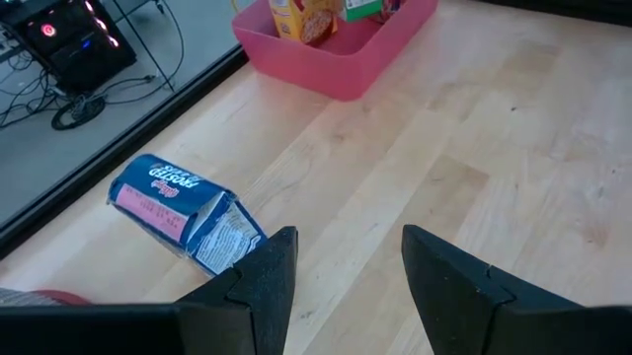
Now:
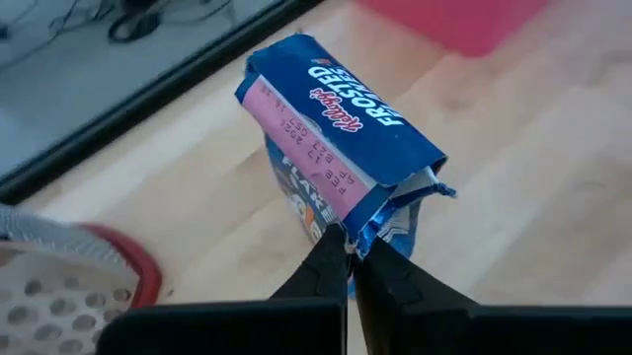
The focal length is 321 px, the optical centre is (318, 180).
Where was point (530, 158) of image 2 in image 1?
[397, 167]
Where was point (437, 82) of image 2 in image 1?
[326, 122]
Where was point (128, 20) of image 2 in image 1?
[73, 107]
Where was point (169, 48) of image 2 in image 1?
[116, 127]
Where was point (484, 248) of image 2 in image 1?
[368, 242]
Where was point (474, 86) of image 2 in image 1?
[353, 121]
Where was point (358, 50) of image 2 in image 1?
[263, 107]
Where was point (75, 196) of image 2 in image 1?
[21, 270]
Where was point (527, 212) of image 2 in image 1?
[398, 208]
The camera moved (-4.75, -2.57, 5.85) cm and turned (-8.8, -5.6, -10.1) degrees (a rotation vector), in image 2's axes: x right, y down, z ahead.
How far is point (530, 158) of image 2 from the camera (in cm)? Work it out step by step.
Match in image 1: (397, 167)
Lens distortion: small
Without the rotation = (397, 167) rotated by (8.8, 5.6, 10.1) degrees = (438, 134)
Shift in x = 438 - 530 = -92 px
Pixels from centre = 438 - 318 = 120 px
Depth = (focal length * move right - pixels from centre * move ahead) / shift = (321 * (-4.75) - 120 * 5.85) / (-92) = (-1524.75 - 702) / (-92) = -2226.75 / (-92) = 24.2 cm
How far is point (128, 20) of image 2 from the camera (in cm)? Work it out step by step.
Match in image 1: (73, 107)
Lens distortion: small
Without the rotation = (73, 107) rotated by (8.8, 5.6, 10.1) degrees = (128, 20)
Shift in x = 128 - 128 = 0 px, too small to triangulate
Estimated depth ≈ 195.2 cm
